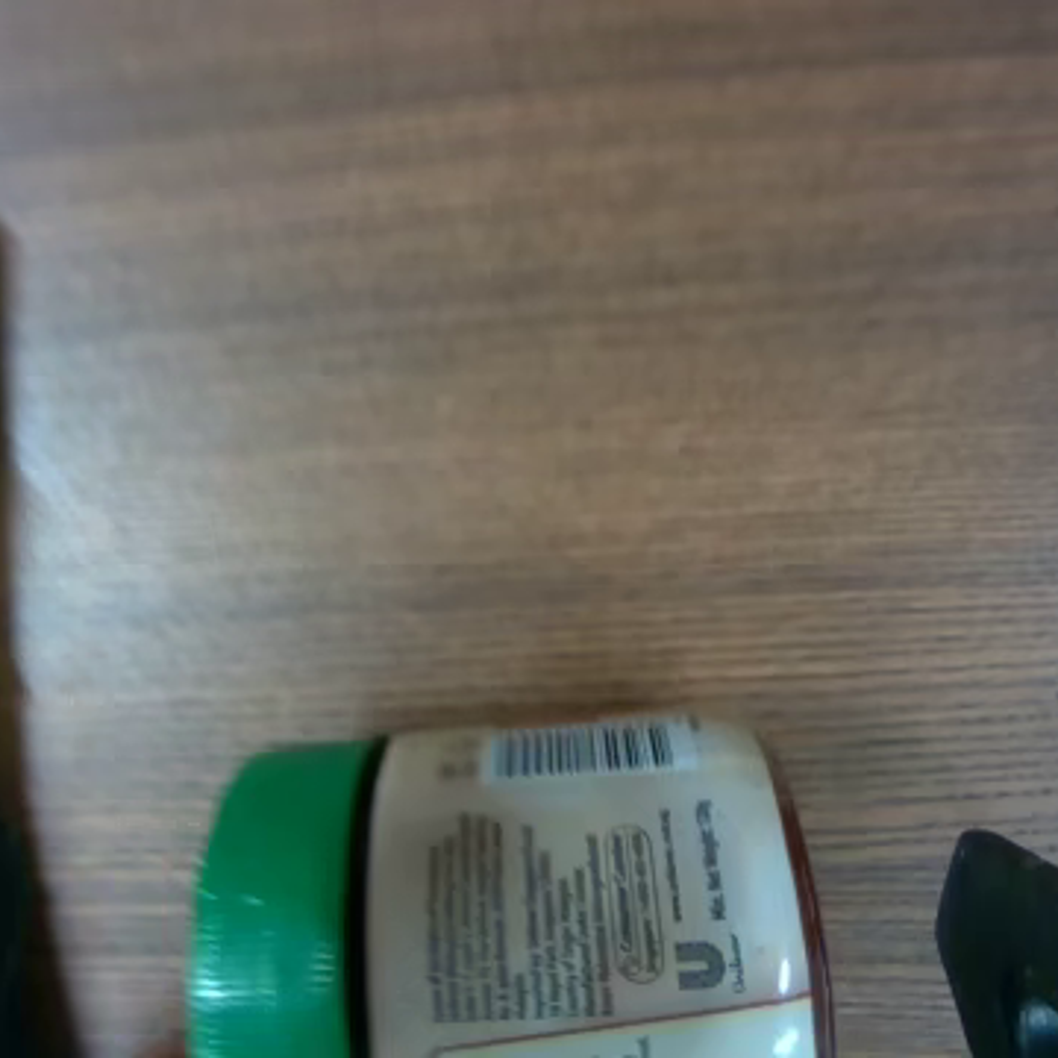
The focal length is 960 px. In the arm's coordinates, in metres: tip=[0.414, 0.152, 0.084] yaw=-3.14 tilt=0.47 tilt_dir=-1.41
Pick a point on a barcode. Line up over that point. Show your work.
Barcode: pixel (624, 747)
Going straight down, the gripper lands at: (505, 783)
Error right in the image ≈ 0.017 m
Error up in the image ≈ 0.005 m
Image right, in the arm's axes = (cos(yaw), sin(yaw)) = (cos(-3.14), sin(-3.14)) = (-1.000, -0.002)
Image up, in the arm's axes = (-sin(yaw), cos(yaw)) = (0.002, -1.000)
Move = error right × image right + error up × image up = 0.017 × (-1.000, -0.002) + 0.005 × (0.002, -1.000) = (-0.017, -0.005) m
Goal = tip + move = (0.414, 0.152) + (-0.017, -0.005) = (0.397, 0.147) m
Length of the move = √((-0.017)² + (-0.005)²) = 0.018 m
Lined up to begin with (within 0.02 m)? 0.018 < 0.02, so yes
